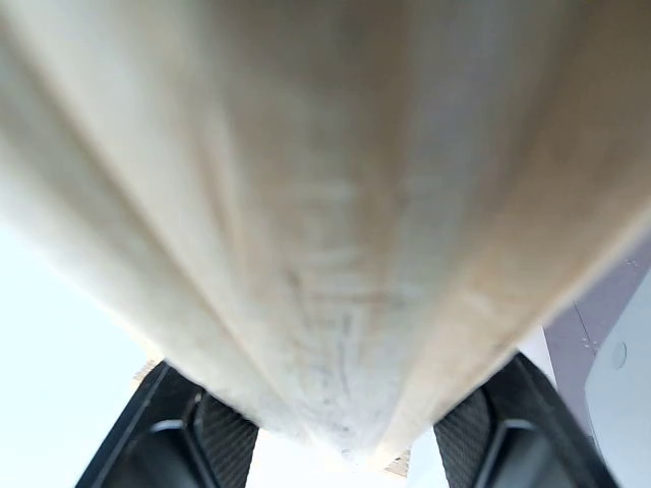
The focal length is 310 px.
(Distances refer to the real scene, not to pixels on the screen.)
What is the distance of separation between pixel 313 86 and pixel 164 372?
5.9 centimetres

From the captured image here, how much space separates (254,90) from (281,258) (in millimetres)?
23

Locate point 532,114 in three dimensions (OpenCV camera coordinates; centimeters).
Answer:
(2.6, -2.0, 4.1)

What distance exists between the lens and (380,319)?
4.9 centimetres

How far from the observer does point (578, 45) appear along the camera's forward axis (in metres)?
0.04

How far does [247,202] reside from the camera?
0.04 meters

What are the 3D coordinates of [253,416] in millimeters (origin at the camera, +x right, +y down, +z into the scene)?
(-18, 33, 67)

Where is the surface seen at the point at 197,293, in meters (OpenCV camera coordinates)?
(-0.022, 0.005, 0.050)

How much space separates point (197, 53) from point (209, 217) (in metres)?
0.02

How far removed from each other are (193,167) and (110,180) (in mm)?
17

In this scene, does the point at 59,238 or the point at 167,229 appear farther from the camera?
the point at 59,238

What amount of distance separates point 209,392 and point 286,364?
0.01 metres

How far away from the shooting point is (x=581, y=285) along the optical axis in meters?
0.06

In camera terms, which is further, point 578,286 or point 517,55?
point 578,286

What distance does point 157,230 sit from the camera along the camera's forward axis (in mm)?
48

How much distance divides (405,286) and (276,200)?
0.074 ft

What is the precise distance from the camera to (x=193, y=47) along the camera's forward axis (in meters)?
0.04

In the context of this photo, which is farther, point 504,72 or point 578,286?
point 578,286

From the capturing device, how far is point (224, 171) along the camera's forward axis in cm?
4.4

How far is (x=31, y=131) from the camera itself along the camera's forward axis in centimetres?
5.6

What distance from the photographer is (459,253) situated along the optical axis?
4.5 cm
